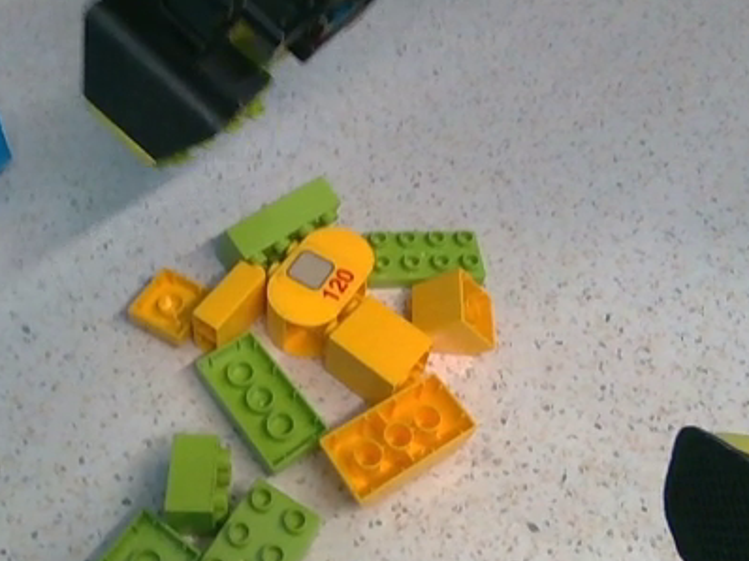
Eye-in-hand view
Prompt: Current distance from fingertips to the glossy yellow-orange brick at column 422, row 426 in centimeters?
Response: About 24.1 centimeters from the glossy yellow-orange brick at column 422, row 426.

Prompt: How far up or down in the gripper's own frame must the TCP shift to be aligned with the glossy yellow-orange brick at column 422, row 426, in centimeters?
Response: The gripper's vertical error to the glossy yellow-orange brick at column 422, row 426, expressed in its own frame, is 16.1 centimeters down.

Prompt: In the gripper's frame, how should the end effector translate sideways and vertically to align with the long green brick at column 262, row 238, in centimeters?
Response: Aligning the claw with the long green brick at column 262, row 238 in the tool frame takes 2.9 centimeters left and 11.5 centimeters down.

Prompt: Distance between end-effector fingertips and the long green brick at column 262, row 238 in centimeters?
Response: 28.5 centimeters away.

